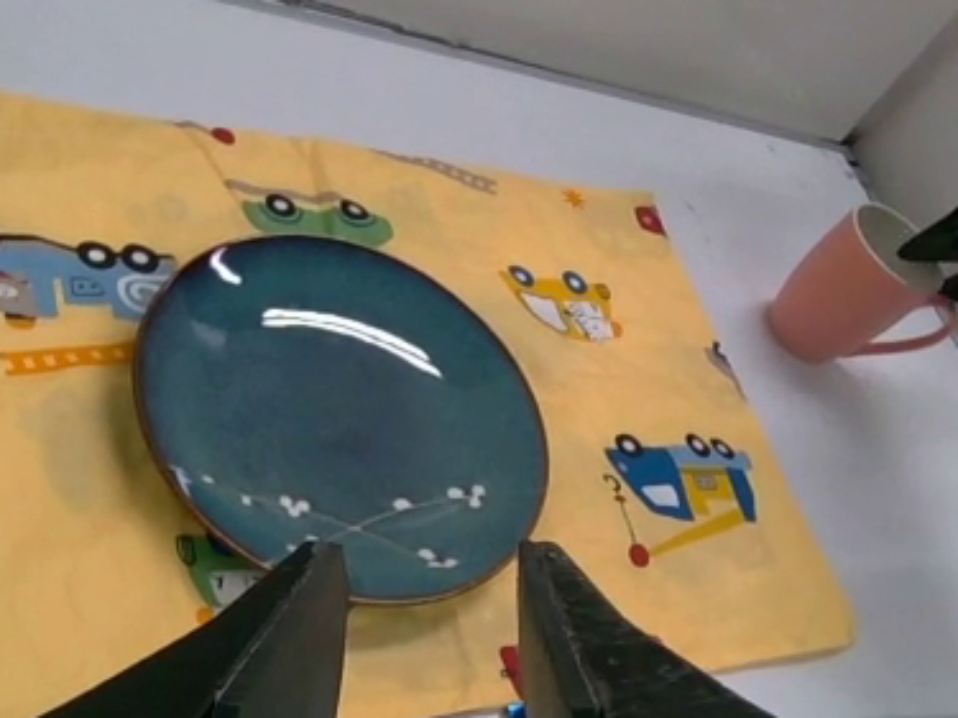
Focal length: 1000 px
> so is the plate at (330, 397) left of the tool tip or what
yep
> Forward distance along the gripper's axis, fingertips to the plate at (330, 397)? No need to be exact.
26cm
